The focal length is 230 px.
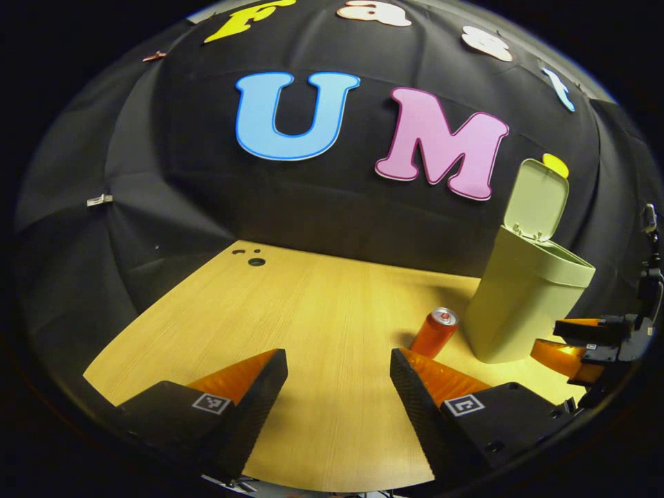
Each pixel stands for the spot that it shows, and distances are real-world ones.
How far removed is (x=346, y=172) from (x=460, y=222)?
37.6 centimetres

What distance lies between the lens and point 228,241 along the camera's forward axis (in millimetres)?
730

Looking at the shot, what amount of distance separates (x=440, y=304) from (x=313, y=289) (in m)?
0.367

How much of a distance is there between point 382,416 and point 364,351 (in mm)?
158

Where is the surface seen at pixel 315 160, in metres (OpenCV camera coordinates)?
(-0.044, -0.266, 0.541)

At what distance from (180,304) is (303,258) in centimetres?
42.3

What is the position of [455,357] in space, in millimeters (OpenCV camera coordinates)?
(267, 266, 371)

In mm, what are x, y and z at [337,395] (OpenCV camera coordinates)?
(7, 263, 279)

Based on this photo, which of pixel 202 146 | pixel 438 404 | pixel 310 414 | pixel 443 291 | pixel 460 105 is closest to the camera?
pixel 438 404

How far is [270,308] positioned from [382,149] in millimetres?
522

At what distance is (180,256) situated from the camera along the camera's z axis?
2.160ft

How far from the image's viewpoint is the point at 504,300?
32.1 cm

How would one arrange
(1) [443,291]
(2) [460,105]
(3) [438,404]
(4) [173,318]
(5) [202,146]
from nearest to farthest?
1. (3) [438,404]
2. (4) [173,318]
3. (2) [460,105]
4. (5) [202,146]
5. (1) [443,291]

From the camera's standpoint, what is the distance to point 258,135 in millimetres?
494

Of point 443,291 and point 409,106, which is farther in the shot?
point 443,291

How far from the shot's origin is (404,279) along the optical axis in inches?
26.93

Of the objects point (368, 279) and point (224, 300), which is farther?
point (368, 279)

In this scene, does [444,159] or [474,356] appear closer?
[474,356]

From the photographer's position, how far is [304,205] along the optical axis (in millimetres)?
625

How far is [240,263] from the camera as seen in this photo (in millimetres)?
637

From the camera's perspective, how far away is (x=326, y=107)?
455 mm

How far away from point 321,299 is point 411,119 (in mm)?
576

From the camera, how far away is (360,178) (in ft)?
1.850
